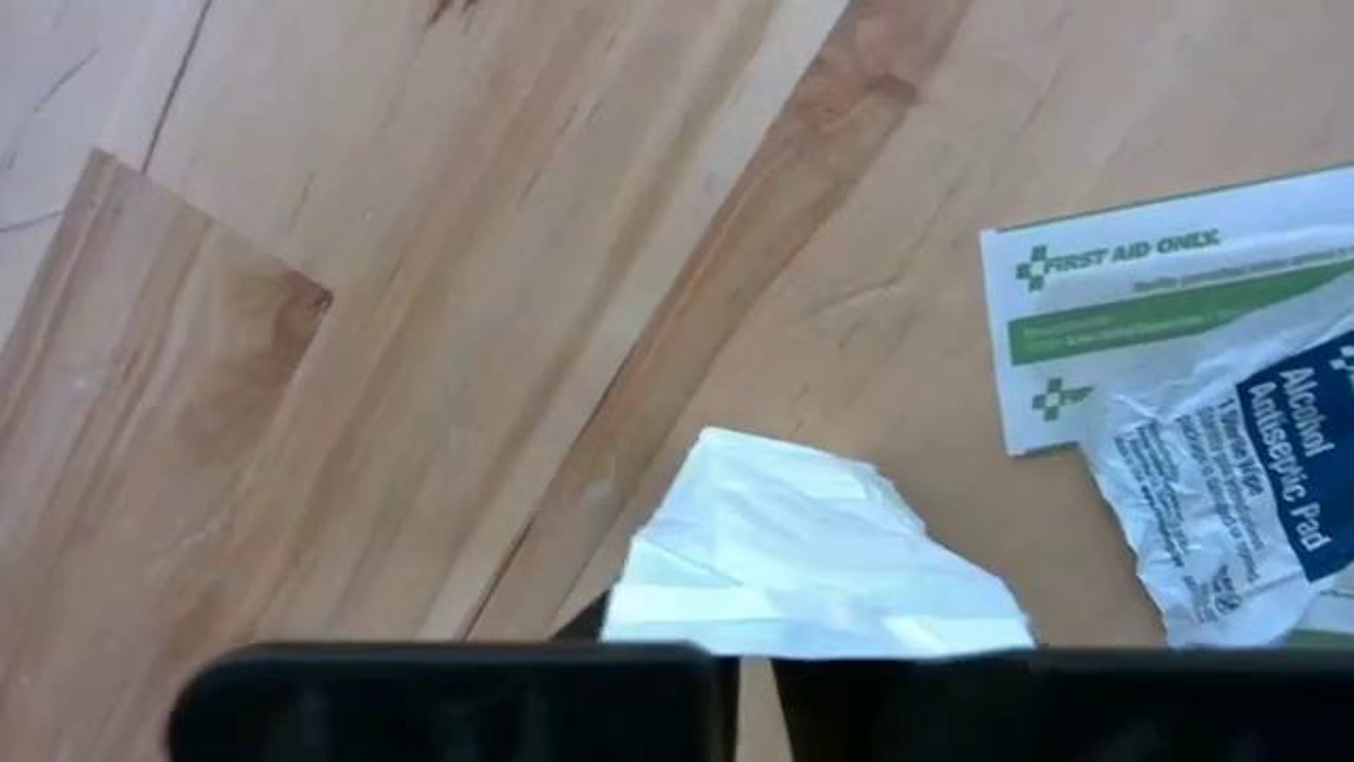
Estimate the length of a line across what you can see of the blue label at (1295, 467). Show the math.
Physical size ≈ 2.3 cm
Endpoints: (1295, 356), (1295, 551)
Apparent size = 551 - 356 = 195 px
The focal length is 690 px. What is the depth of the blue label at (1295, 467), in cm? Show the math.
Distance = focal length * physical size / apparent size = 690 * 2.3 / 195 = 8.1 cm
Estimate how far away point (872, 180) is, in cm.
7.5
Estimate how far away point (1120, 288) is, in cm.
7.5
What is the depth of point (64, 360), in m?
0.087
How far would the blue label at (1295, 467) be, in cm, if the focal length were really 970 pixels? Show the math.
Distance = focal length * physical size / apparent size = 970 * 2.3 / 195 = 11.4 cm
